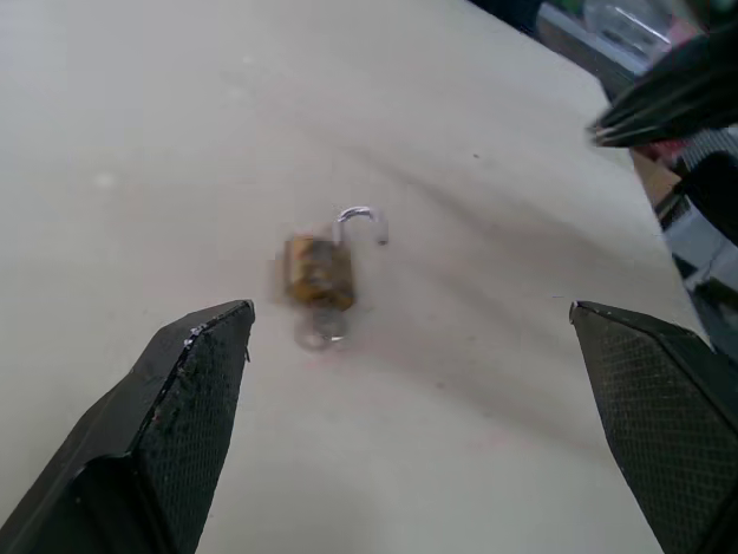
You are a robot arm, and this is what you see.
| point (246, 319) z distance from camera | 97mm |
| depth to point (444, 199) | 255mm |
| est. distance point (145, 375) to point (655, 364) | 79mm |
